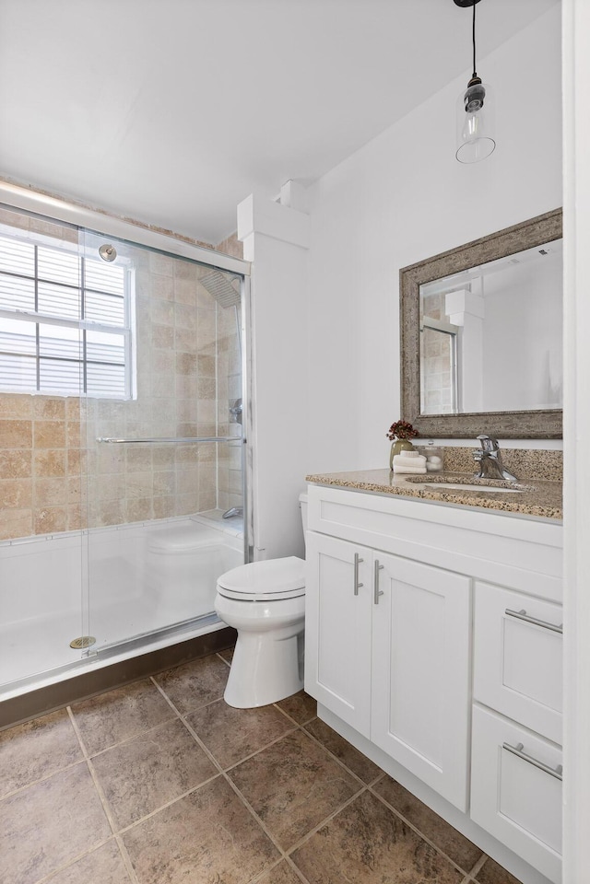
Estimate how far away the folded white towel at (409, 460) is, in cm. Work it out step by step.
Endpoints: (393, 457), (426, 461)
Physical span ≈ 13.0 cm
Span in the image = √((426 - 393)² + (461 - 457)²) = 33 px
Focal length ≈ 440 px
Depth = focal length × physical span / span in the image = 440 × 13.0 / 33 = 173.3 cm
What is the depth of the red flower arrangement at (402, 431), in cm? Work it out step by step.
Endpoints: (387, 433), (417, 433)
Physical span ≈ 13.4 cm
Span in the image = 417 - 387 = 30 px
Depth = focal length × physical span / span in the image = 440 × 13.4 / 30 = 196.5 cm
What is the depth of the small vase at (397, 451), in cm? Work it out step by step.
Endpoints: (389, 466), (413, 446)
Physical span ≈ 13.2 cm
Span in the image = √((413 - 389)² + (466 - 446)²) = 31 px
Depth = focal length × physical span / span in the image = 440 × 13.2 / 31 = 187.4 cm
